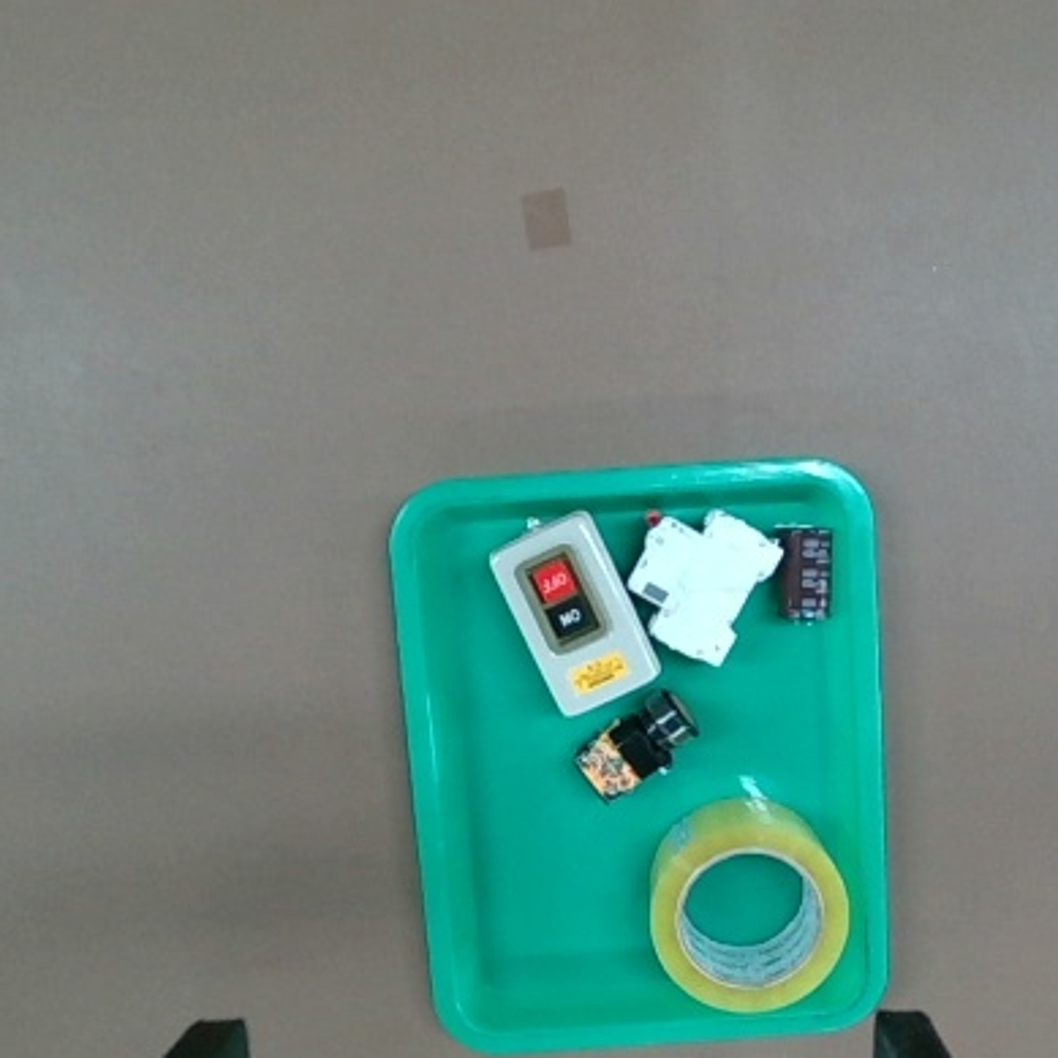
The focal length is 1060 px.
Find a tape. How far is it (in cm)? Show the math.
Position in the image: (730, 977)
Opposite edges: (749, 800), (749, 1013)
Size in pixels = 1013 − 800 = 213 px
Physical size ≈ 11.8 cm
Distance from the camera = focal length × physical size / size in pixels = 1060 × 11.8 / 213 = 58.7 cm
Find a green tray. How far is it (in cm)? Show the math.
Position in the image: (531, 863)
Opposite edges: (627, 471), (665, 1041)
Size in pixels = √((665 − 627)² + (1041 − 471)²) = 571 px
Physical size ≈ 33.1 cm
Distance from the camera = focal length × physical size / size in pixels = 1060 × 33.1 / 571 = 61.4 cm
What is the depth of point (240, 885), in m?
0.62
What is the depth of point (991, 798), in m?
0.63
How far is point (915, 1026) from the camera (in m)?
0.14
